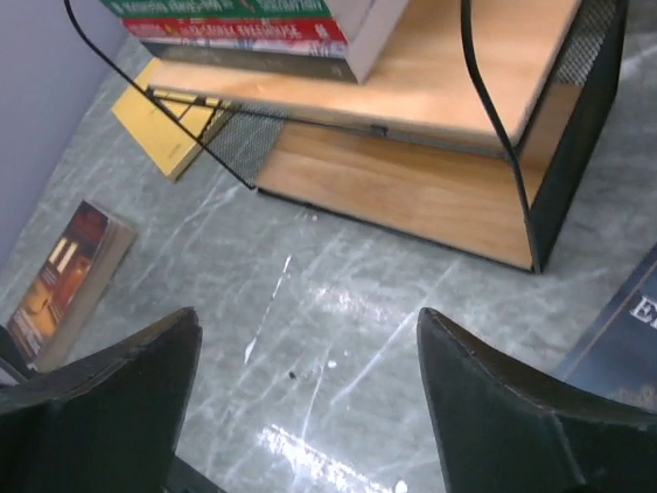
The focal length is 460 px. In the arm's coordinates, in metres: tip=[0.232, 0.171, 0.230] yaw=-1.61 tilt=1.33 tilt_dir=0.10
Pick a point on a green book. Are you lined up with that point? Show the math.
Green book: pixel (193, 1)
Spot straight below the gripper: (465, 400)
Gap right in the image ≈ -0.077 m
Gap up in the image ≈ 0.196 m
Image right, in the arm's axes = (cos(yaw), sin(yaw)) = (cos(-1.61), sin(-1.61)) = (-0.039, -0.999)
Image up, in the arm's axes = (-sin(yaw), cos(yaw)) = (0.999, -0.039)
Move = gap right × image right + gap up × image up = -0.077 × (-0.039, -0.999) + 0.196 × (0.999, -0.039) = (0.199, 0.069) m
Target = tip + move = (0.232, 0.171) + (0.199, 0.069) = (0.431, 0.240) m
Distance to move = √(0.199² + 0.069²) = 0.211 m
Lined up (within 0.02 m)? 0.211 ≥ 0.02, so no
